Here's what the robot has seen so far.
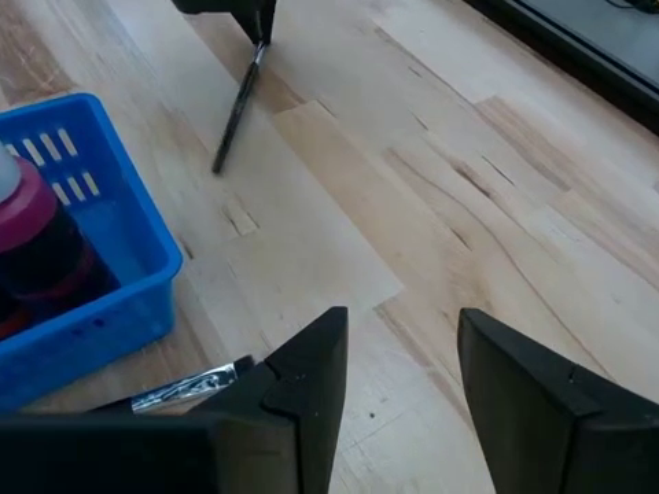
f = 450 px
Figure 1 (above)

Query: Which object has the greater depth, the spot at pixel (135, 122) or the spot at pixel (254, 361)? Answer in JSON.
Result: {"value": "spot at pixel (135, 122)"}
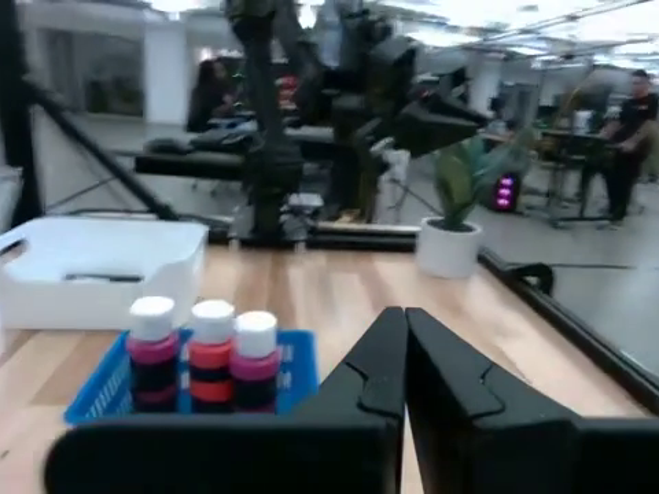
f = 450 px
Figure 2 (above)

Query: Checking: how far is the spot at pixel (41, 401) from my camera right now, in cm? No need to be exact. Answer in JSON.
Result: {"value_cm": 37}
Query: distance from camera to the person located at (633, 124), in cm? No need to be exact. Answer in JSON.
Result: {"value_cm": 386}
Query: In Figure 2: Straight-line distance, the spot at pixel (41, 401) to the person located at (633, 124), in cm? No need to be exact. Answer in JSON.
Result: {"value_cm": 478}
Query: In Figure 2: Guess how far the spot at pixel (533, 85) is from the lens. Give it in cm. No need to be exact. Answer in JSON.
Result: {"value_cm": 414}
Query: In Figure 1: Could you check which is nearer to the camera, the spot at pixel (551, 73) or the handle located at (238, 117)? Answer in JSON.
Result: {"value": "handle located at (238, 117)"}
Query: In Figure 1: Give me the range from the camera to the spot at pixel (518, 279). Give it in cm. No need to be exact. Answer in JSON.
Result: {"value_cm": 23}
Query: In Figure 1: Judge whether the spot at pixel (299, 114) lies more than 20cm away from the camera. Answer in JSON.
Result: {"value": true}
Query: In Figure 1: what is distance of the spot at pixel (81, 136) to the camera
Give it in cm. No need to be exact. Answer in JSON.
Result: {"value_cm": 22}
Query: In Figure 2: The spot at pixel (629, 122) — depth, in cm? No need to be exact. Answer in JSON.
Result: {"value_cm": 389}
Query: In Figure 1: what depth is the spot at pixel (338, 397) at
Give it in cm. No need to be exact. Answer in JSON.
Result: {"value_cm": 9}
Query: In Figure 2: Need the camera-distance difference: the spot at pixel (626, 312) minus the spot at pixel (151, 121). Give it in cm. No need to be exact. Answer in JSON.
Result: {"value_cm": -156}
